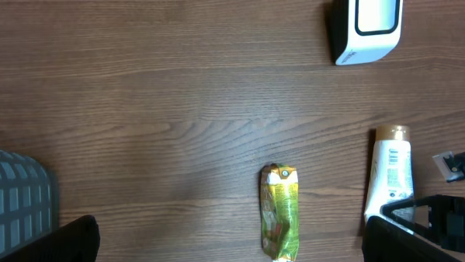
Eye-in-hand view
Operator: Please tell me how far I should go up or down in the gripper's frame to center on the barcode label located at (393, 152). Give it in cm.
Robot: 11.9 centimetres down
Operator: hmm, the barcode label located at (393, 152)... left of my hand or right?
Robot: Right
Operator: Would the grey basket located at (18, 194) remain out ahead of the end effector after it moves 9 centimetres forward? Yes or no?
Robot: Yes
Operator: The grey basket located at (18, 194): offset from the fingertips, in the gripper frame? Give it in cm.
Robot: 23.5 centimetres to the left; 10.6 centimetres down; 15.4 centimetres forward
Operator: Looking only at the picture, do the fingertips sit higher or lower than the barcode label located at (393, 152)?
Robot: Lower
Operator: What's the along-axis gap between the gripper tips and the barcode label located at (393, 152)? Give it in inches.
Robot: 10.9 inches
